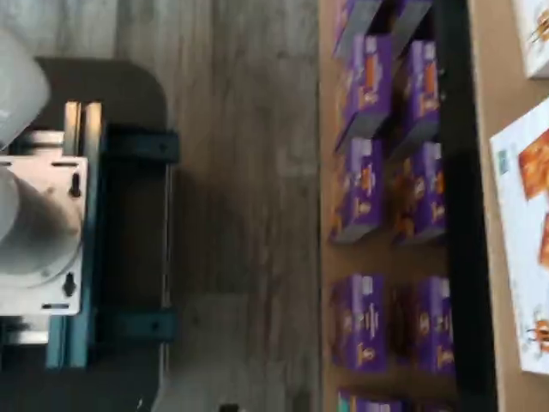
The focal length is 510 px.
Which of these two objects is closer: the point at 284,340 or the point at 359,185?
the point at 359,185

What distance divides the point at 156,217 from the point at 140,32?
586 millimetres

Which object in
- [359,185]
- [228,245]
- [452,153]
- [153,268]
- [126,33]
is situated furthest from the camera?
[126,33]

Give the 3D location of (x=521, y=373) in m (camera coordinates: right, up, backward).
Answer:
(0.137, -0.091, -0.299)

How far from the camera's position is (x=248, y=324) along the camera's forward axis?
3.281 ft

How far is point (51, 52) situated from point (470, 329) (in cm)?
104.5

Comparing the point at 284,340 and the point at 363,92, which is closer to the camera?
the point at 363,92

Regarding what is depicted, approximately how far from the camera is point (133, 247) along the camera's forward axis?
0.690 m

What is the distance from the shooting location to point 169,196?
0.742 metres

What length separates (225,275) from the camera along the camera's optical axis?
101.6 cm

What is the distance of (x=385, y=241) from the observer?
98.2 centimetres

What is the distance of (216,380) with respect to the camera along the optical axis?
0.974 meters

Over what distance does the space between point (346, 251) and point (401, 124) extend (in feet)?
0.827

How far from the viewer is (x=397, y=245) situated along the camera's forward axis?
94.5 cm

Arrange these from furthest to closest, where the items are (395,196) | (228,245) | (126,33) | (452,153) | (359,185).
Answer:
(126,33) → (228,245) → (395,196) → (359,185) → (452,153)

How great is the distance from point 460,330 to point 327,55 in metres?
0.813

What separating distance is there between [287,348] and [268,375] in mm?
60

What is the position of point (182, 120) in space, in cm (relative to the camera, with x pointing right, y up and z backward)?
(-20.7, 19.7, -107.8)

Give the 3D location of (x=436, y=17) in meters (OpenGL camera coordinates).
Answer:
(0.120, 0.154, -0.406)

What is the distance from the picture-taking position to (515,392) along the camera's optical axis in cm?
29.6

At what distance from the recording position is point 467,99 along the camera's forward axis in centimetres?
35.5

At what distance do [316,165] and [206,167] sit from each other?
0.749 ft

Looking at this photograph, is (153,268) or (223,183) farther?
(223,183)
